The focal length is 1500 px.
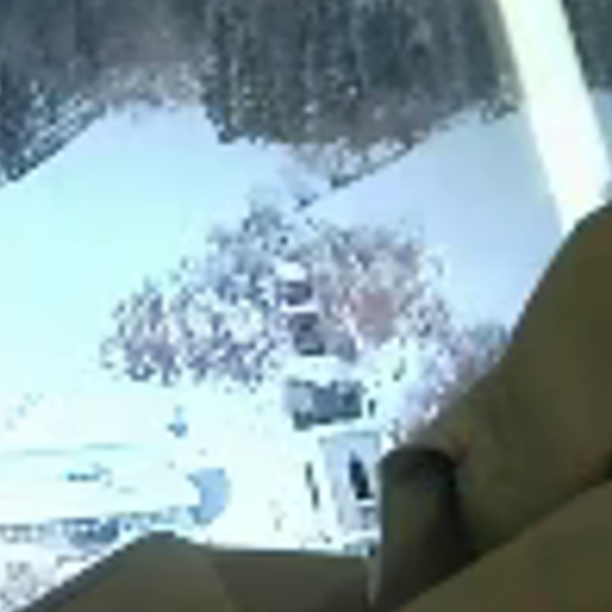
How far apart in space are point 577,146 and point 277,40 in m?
0.121

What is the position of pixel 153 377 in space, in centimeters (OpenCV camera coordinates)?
(-4.6, 2.2, 45.1)

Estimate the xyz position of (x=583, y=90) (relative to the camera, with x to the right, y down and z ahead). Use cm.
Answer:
(10.3, -8.0, 58.8)

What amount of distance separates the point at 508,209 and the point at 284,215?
0.090 meters

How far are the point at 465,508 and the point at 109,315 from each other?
12.6 centimetres

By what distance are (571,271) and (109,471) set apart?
0.186m

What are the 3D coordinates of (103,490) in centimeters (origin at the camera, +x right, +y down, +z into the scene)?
(-5.8, 5.3, 42.8)

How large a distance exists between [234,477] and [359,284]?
0.087m

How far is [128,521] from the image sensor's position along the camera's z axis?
0.428m

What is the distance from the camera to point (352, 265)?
503 millimetres

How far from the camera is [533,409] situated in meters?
0.491

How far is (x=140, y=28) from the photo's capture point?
1.666ft

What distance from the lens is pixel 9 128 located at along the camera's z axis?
46.8 cm

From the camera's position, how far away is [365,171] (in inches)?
20.59

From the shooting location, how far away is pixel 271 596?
434 mm

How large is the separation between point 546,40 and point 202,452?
236 mm

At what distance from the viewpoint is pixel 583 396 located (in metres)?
0.498

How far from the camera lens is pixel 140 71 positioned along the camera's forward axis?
19.69 inches
